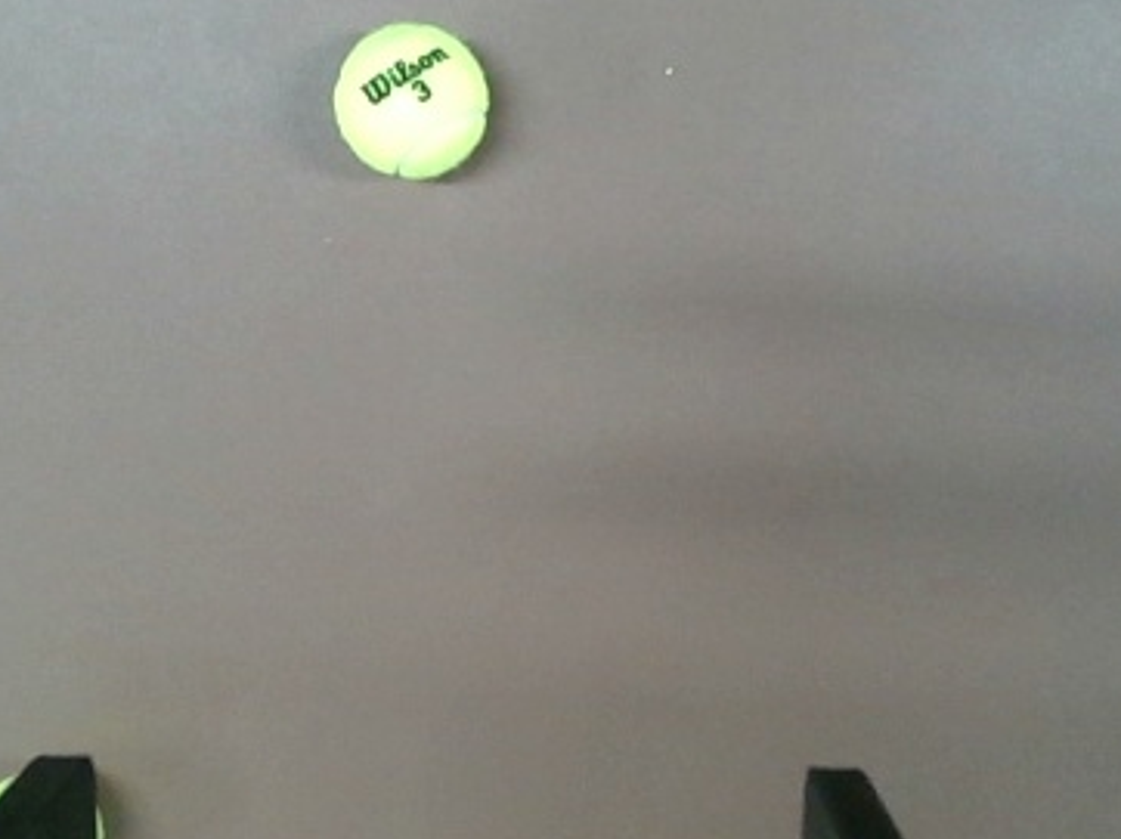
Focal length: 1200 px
To grasp the ball located at x=410, y=97, the gripper must open about 6.6 cm.
The depth of the ball located at x=410, y=97 is 51.5 cm.
